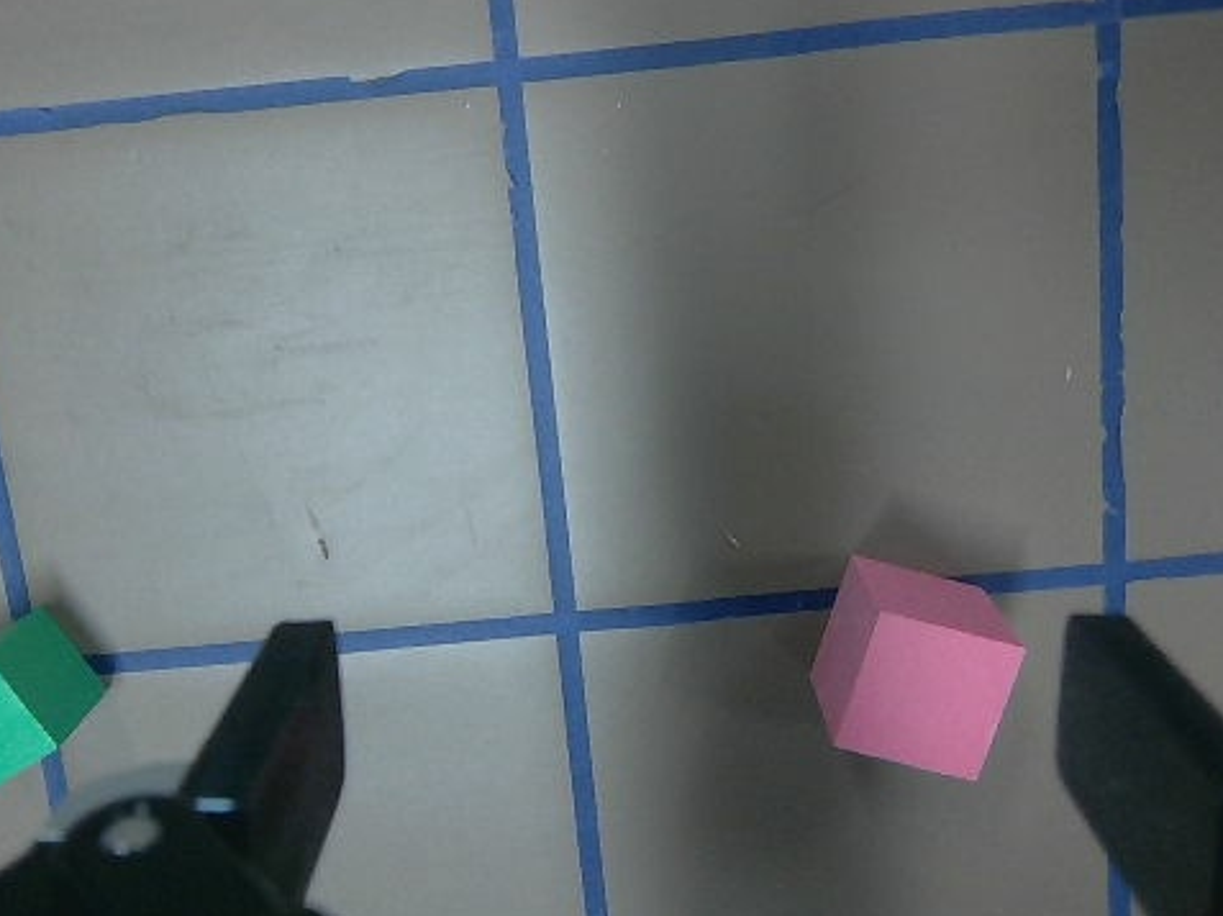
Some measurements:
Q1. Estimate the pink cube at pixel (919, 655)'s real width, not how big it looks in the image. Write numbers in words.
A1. Seventy-five millimetres.

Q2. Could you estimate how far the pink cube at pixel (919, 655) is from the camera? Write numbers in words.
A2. Four hundred fifty-six millimetres.

